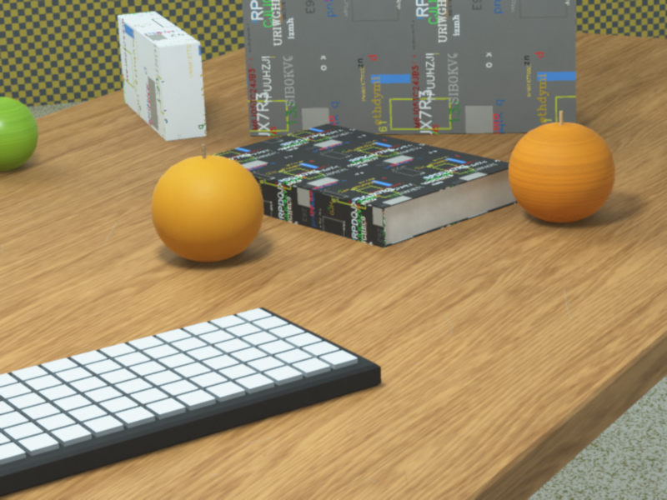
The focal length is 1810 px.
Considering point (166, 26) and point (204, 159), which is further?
point (166, 26)

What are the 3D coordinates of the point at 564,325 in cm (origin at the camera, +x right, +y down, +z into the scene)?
(14.5, 4.7, 113.3)

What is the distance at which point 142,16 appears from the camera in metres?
1.74

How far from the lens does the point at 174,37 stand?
162.9 centimetres

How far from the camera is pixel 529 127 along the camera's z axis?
1592mm

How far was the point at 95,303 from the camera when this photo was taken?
1.21 meters

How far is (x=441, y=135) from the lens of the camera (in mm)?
1600

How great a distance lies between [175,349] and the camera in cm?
108.1

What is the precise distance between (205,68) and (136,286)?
0.70 meters

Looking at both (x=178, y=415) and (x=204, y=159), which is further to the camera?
(x=204, y=159)

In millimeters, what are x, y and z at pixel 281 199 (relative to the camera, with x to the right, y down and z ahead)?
(-39, -38, 1371)

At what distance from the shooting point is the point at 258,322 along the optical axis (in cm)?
111.2

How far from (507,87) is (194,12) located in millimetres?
3262

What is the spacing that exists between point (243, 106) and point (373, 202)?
46.3cm

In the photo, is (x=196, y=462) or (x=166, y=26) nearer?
(x=196, y=462)

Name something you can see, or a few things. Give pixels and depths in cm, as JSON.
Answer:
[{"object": "box", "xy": [162, 75], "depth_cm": 160.4}]

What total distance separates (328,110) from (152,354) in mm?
581

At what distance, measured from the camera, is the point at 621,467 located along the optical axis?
2.48 meters
